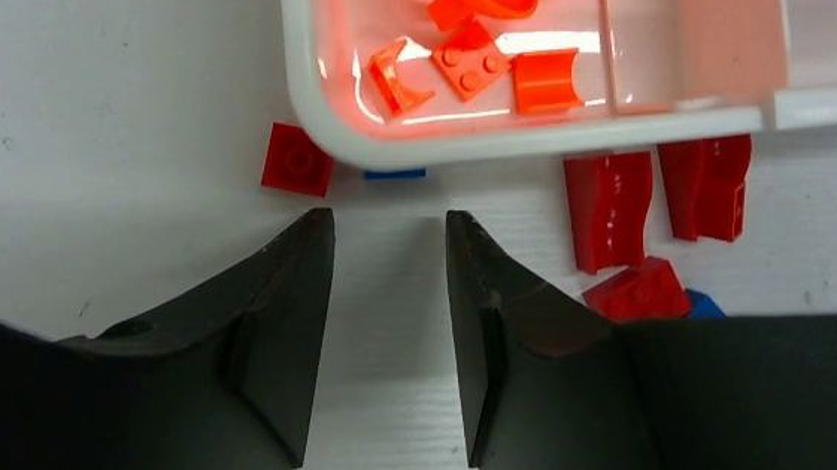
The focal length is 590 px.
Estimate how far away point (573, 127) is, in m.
0.108
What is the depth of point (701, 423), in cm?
3.0
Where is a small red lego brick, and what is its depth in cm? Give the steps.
Position in the image: (299, 166)
Edges: (267, 153), (331, 166)
Apparent size = sqrt((331 - 267)^2 + (166 - 153)^2) = 65 px
Physical size ≈ 1.7 cm
Depth = focal length * physical size / apparent size = 590 * 1.7 / 65 = 15.4 cm
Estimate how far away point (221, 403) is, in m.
0.065
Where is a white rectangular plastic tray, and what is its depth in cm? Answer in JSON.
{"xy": [696, 42], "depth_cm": 15.9}
